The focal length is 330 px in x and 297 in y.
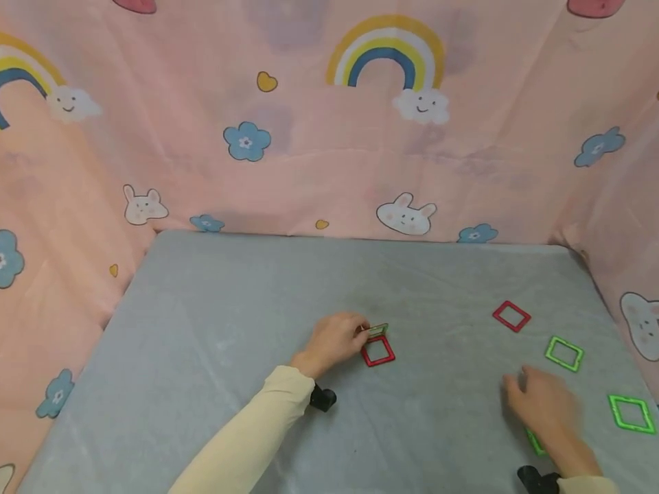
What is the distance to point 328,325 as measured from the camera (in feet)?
1.772

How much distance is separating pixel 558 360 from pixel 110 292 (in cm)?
88.3

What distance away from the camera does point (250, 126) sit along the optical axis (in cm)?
58.8

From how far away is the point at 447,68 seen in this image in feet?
1.677

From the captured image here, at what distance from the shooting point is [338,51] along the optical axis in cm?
51.5

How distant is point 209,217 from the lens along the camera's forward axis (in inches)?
30.29

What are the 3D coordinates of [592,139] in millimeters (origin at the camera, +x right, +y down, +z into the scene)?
(446, -203, 574)

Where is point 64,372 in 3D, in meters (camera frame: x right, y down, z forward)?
(-0.459, 0.241, 0.564)

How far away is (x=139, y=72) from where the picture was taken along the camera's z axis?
1.768ft

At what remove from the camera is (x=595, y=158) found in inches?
23.82

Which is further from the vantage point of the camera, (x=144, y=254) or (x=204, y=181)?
(x=144, y=254)

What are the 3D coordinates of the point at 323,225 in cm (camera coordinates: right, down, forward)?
(-1.4, -5.6, 78.3)

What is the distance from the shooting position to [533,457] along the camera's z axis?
1.678 feet

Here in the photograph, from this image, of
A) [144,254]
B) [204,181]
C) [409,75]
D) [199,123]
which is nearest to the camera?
[409,75]

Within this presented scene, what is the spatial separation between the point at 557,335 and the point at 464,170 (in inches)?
15.45

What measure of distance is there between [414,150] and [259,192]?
33.5cm

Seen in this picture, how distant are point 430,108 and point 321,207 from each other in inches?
12.22

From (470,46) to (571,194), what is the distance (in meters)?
0.389

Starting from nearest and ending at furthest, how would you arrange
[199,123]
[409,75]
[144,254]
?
[409,75] < [199,123] < [144,254]

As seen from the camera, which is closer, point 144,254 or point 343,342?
point 343,342

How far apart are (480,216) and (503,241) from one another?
0.107 meters

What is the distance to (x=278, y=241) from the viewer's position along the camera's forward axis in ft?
2.694

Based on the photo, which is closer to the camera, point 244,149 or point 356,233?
point 244,149
